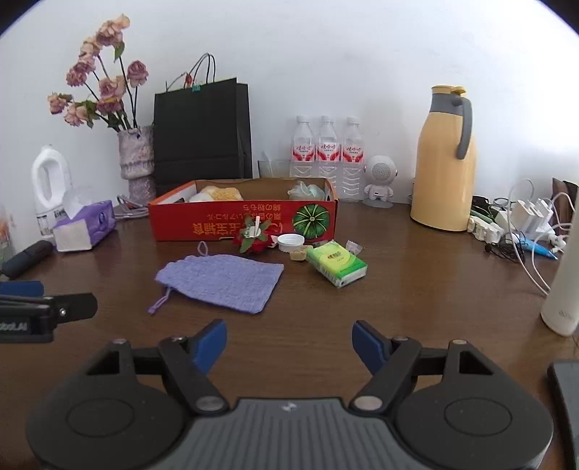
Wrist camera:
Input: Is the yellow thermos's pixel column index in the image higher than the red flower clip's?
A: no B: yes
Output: B: yes
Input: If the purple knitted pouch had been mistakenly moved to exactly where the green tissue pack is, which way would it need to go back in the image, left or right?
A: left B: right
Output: A: left
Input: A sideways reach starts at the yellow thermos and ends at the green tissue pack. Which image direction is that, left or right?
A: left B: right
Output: A: left
